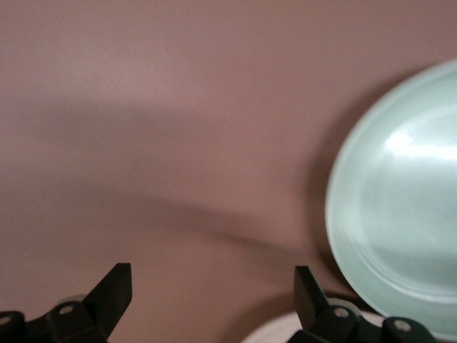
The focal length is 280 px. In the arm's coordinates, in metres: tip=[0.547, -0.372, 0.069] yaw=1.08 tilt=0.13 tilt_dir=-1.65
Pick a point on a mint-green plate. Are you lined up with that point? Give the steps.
Mint-green plate: pixel (390, 211)
Going straight down, the gripper lands at: (229, 235)
Error right in the image ≈ 0.126 m
Error up in the image ≈ 0.025 m
Image right, in the arm's axes = (cos(yaw), sin(yaw)) = (cos(1.08), sin(1.08)) = (0.471, 0.882)
Image up, in the arm's axes = (-sin(yaw), cos(yaw)) = (-0.882, 0.471)
Move = error right × image right + error up × image up = 0.126 × (0.471, 0.882) + 0.025 × (-0.882, 0.471) = (0.037, 0.123) m
Target = tip + move = (0.547, -0.372) + (0.037, 0.123) = (0.584, -0.249) m
Length of the move = √(0.037² + 0.123²) = 0.128 m
Lined up (within 0.02 m)? 0.128 ≥ 0.02, so no
